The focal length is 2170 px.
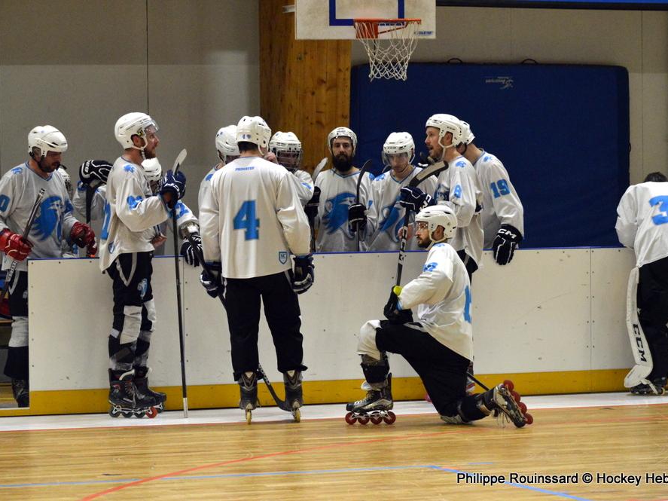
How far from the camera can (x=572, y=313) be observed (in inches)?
546

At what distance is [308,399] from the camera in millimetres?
13148

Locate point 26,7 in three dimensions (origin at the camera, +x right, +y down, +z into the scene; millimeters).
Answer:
(-2798, -2208, 19710)

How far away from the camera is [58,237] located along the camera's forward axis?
1338cm

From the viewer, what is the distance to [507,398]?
35.2 feet

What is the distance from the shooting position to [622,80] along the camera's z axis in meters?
21.7

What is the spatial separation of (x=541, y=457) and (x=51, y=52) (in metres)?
11.5

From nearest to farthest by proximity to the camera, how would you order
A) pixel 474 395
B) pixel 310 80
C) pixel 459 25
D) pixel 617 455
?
pixel 617 455 < pixel 474 395 < pixel 310 80 < pixel 459 25

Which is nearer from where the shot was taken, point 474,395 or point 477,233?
point 474,395

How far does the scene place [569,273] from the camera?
13.9m

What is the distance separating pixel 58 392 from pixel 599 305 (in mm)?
3637

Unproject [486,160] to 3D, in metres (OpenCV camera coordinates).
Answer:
(0.96, -0.57, 13.68)

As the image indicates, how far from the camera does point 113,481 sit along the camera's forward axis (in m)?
8.40

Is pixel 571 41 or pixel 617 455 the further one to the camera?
pixel 571 41

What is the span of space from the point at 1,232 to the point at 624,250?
13.4 feet

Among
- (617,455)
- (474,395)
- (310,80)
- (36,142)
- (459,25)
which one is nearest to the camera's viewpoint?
(617,455)

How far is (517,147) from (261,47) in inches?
112

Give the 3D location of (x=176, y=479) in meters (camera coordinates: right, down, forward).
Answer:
(-0.62, 0.90, 8.49)

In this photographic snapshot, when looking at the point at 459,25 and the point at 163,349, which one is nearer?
the point at 163,349

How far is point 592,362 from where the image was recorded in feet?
45.7

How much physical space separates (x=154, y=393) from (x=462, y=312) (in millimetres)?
2180

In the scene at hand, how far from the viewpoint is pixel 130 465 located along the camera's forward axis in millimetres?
9153

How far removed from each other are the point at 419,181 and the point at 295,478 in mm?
5203
